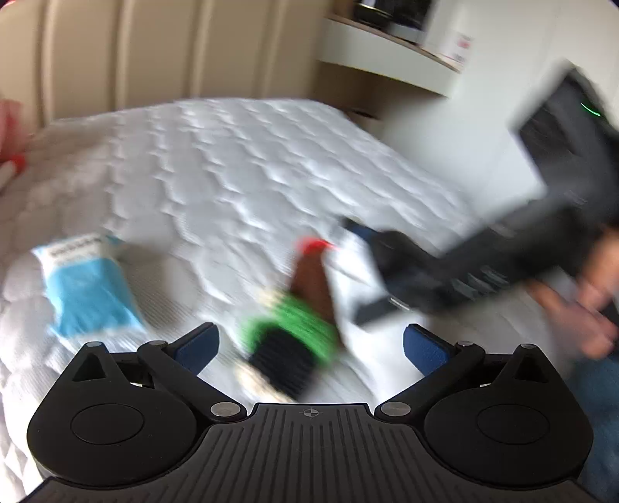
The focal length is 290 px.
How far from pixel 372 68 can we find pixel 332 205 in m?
0.829

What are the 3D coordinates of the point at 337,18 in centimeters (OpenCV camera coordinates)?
(8.7, -73.9, 66.8)

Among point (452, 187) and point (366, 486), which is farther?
point (452, 187)

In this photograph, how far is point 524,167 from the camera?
967 millimetres

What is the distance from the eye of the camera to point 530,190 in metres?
0.966

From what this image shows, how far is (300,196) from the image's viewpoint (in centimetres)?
36.0

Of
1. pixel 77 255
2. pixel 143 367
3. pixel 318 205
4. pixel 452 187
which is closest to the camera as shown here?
pixel 143 367

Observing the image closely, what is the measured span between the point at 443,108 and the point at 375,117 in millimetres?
442

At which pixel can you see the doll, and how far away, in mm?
[293,329], 196 mm

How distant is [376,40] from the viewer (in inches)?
30.99

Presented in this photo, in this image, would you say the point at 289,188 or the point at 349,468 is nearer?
the point at 349,468

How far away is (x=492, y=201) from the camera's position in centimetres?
114.4

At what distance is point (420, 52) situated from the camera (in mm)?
912

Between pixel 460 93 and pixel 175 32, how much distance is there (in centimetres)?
127.8

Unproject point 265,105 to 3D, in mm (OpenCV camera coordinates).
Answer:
(-101, -345, 594)

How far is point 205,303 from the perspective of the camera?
8.77 inches

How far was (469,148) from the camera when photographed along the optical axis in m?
1.176

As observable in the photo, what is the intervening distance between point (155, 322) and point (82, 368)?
14.3 centimetres
